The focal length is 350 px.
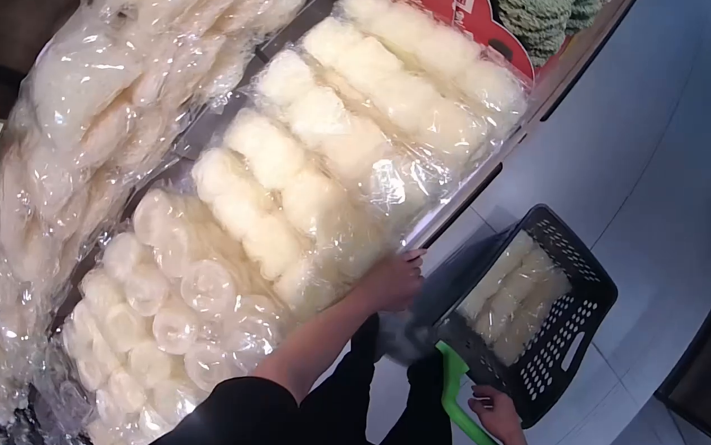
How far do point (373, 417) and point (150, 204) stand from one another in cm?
71.1

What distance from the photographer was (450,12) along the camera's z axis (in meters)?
0.488

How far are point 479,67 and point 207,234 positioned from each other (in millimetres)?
549

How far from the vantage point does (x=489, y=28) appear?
463 mm

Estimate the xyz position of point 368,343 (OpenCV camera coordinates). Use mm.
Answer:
(58, 493, 1356)

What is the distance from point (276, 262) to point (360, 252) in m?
0.146

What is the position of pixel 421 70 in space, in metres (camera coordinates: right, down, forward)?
(0.109, -0.245, 0.516)

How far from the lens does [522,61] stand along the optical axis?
18.20 inches

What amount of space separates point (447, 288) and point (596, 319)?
641 millimetres

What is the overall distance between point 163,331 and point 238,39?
1.687 ft

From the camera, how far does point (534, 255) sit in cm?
106.4

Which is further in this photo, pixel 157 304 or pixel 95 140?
pixel 157 304

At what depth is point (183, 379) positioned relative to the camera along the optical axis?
0.495 metres

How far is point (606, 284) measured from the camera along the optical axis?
0.798 metres

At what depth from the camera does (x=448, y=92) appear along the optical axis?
0.512m

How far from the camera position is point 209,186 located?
2.007 ft

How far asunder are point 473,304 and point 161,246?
909 mm

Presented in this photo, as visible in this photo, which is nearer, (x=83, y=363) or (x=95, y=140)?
(x=95, y=140)

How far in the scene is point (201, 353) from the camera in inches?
19.86

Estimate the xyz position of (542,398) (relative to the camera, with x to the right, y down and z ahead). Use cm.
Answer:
(49.2, 45.0, 71.9)
